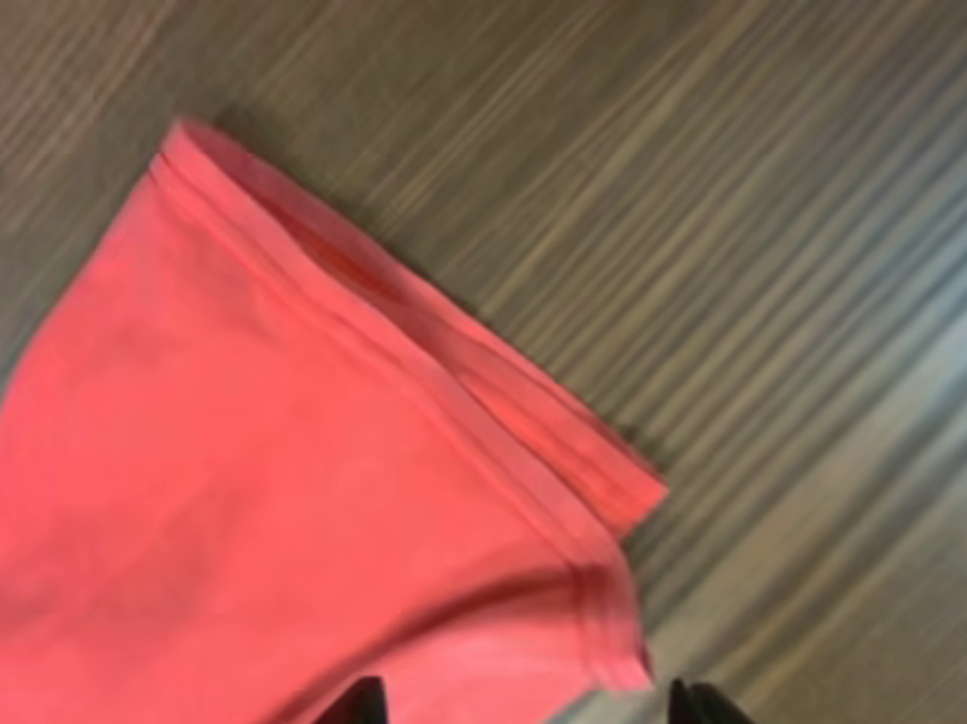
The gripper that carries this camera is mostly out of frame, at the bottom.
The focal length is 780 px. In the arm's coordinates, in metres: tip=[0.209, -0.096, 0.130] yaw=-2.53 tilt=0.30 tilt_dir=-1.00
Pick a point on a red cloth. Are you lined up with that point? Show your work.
Red cloth: at (284, 499)
Where the gripper would land: (543, 487)
Error right in the image ≈ -0.079 m
Error up in the image ≈ -0.005 m
Image right, in the arm's axes = (cos(yaw), sin(yaw)) = (cos(-2.53), sin(-2.53)) = (-0.819, -0.574)
Image up, in the arm's axes = (-sin(yaw), cos(yaw)) = (0.574, -0.819)
Move = error right · image right + error up · image up = -0.079 · (-0.819, -0.574) + (-0.005) · (0.574, -0.819) = (0.062, 0.049) m
Goal = tip + move = (0.209, -0.096) + (0.062, 0.049) = (0.271, -0.047) m
Distance to move = √(0.062² + 0.049²) = 0.079 m
Lined up (within 0.02 m)? 0.079 ≥ 0.02, so no
